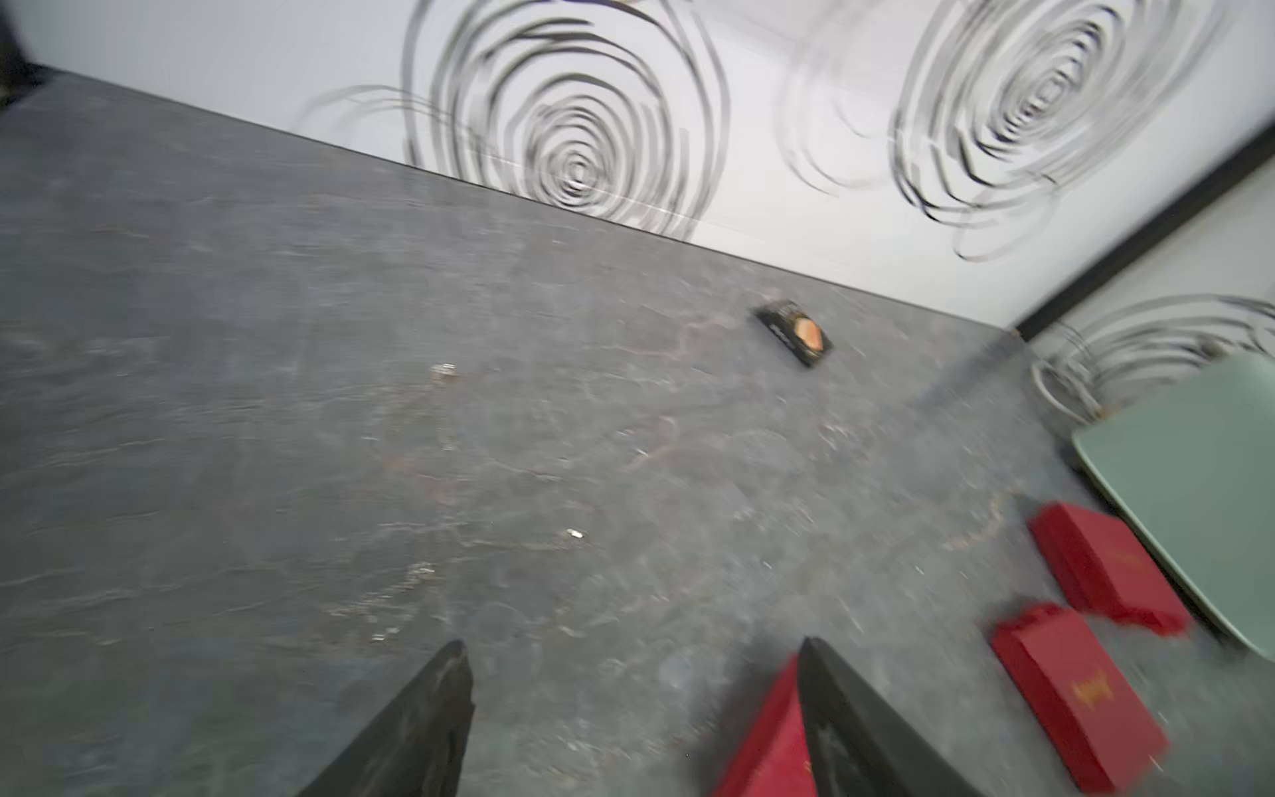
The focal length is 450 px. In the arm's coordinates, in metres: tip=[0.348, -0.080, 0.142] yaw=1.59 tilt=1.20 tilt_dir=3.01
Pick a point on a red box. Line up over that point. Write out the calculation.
Red box: pixel (1086, 707)
Going straight down, the gripper lands at: (516, 733)
Error right in the picture ≈ 0.363 m
Error up in the picture ≈ 0.023 m
Picture right, in the arm's axes = (cos(yaw), sin(yaw)) = (cos(1.59), sin(1.59)) = (-0.019, 1.000)
Picture up, in the arm's axes = (-sin(yaw), cos(yaw)) = (-1.000, -0.019)
Move = error right × picture right + error up × picture up = 0.363 × (-0.019, 1.000) + 0.023 × (-1.000, -0.019) = (-0.030, 0.363) m
Target = tip + move = (0.348, -0.080) + (-0.030, 0.363) = (0.318, 0.283) m
Length of the move = √((-0.030)² + 0.363²) = 0.364 m
Already lined up (within 0.02 m)? 0.364 ≥ 0.02, so no
